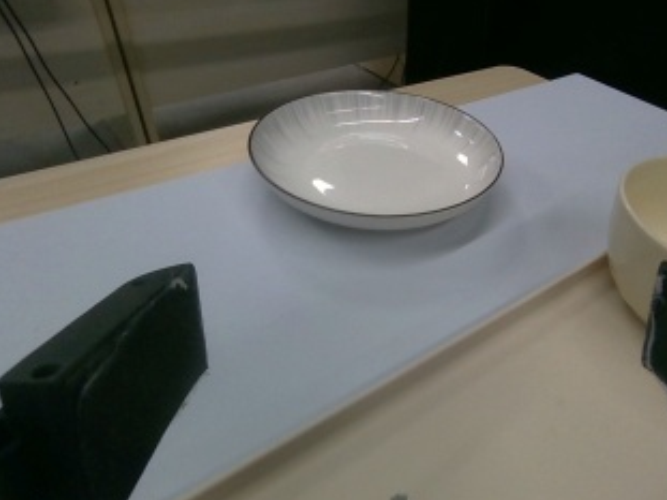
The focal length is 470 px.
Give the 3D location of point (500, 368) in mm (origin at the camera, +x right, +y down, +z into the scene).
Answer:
(82, 58, 220)

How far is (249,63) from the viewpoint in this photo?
149.2 centimetres

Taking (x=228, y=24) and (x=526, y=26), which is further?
(x=228, y=24)

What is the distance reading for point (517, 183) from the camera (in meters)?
0.349

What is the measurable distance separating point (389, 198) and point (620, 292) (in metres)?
0.157

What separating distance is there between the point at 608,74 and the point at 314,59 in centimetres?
99.3

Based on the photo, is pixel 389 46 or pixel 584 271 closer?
pixel 584 271

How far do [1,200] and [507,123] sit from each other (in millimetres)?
423

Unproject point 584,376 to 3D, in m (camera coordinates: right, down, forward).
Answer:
(0.122, 0.062, 0.216)

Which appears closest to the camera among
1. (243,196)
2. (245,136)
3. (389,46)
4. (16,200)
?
(243,196)

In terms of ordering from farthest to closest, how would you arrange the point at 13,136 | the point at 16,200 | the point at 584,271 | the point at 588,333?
the point at 13,136 > the point at 16,200 > the point at 584,271 > the point at 588,333

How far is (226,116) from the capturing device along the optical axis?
1629 mm

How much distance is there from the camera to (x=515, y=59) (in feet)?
3.497

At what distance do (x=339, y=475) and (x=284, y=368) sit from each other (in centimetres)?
6.1

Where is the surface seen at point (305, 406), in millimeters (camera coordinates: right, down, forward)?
(-12, 71, 213)

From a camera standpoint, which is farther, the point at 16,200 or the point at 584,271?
the point at 16,200

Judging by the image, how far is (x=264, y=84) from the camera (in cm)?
166.1

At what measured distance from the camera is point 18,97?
3.985ft

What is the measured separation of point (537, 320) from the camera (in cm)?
24.2

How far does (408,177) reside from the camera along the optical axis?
0.346 m

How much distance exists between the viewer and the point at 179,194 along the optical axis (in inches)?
13.24

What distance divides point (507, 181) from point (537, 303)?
5.43 inches

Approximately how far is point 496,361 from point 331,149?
8.55 inches
